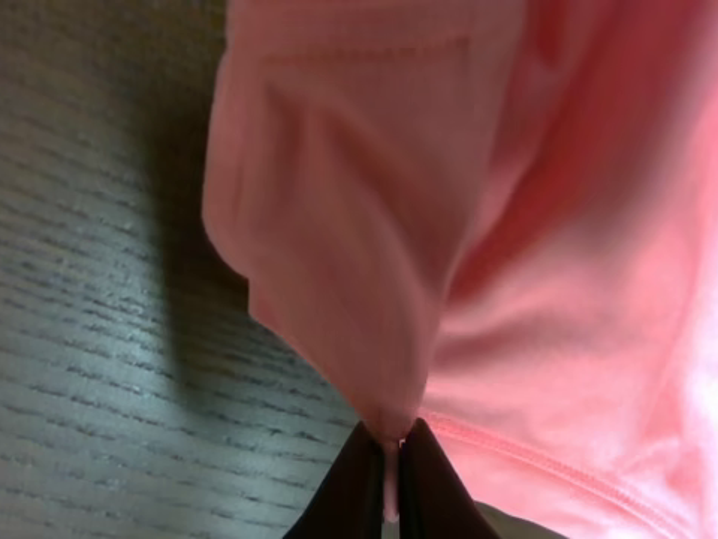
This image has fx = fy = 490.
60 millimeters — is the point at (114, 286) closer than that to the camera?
no
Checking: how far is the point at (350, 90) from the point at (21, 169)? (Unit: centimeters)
6.2 centimeters
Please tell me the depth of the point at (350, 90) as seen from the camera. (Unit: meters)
0.093 meters
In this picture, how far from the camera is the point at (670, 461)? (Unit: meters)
0.132 meters
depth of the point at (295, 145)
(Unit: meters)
0.095 meters
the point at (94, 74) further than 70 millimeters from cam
yes
